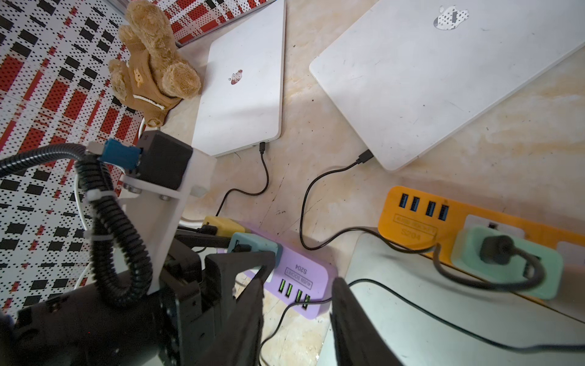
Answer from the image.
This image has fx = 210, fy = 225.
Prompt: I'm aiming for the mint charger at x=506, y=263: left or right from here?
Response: Right

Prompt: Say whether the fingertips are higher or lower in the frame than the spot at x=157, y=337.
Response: Higher

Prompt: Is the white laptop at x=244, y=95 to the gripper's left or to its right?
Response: Left

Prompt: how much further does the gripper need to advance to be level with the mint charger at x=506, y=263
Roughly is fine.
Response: 2 cm

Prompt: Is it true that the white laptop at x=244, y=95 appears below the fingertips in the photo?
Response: No

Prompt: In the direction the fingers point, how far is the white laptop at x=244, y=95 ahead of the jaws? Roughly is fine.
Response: 35 cm

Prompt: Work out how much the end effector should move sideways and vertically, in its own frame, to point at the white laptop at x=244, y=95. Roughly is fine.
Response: Left by 10 cm, up by 5 cm

